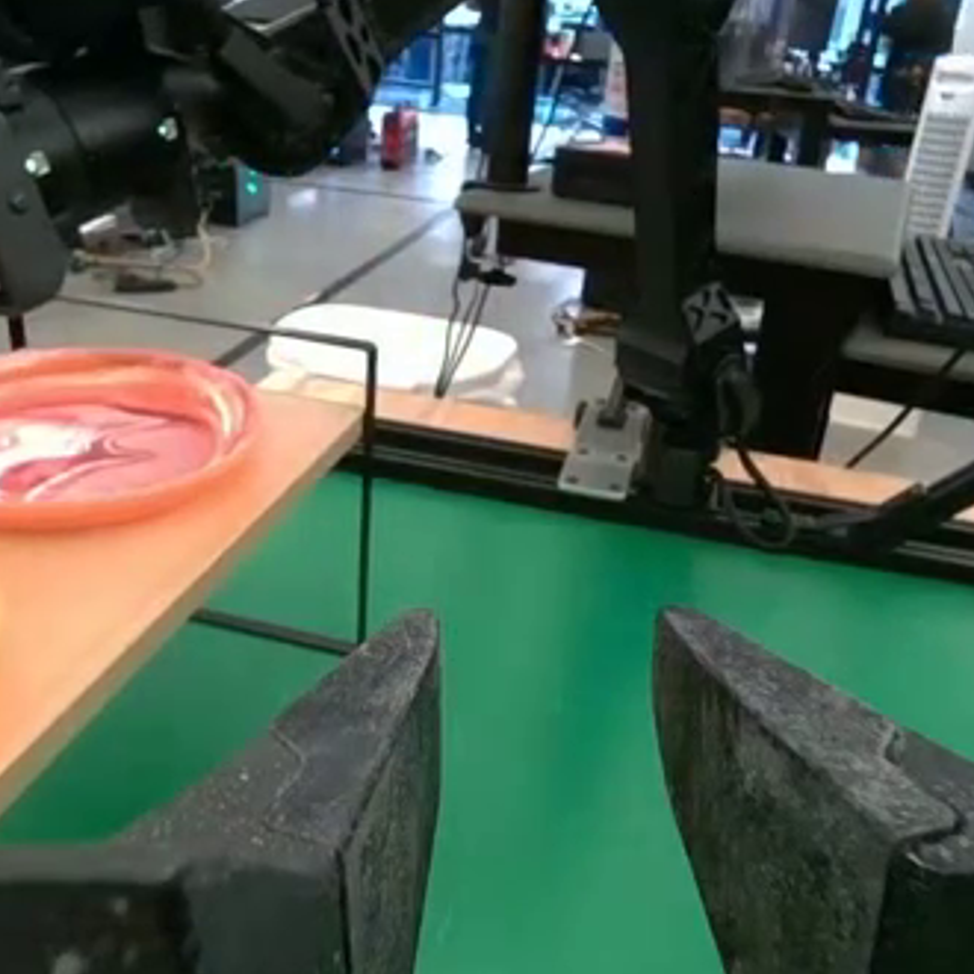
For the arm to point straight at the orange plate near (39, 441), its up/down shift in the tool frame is 5.5 cm down.
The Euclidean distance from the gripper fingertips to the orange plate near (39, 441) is 33.7 cm.
